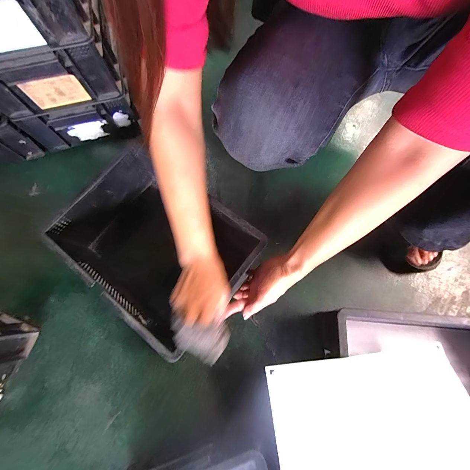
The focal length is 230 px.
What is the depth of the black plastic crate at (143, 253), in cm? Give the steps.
Endpoints: (95, 180), (233, 294)
Actual size ≈ 35.2 cm
Apparent size = √((233 - 95)² + (294 - 180)²) = 179 px
Distance from the camera = focal length · actual size / apparent size = 230 · 35.2 / 179 = 45.2 cm
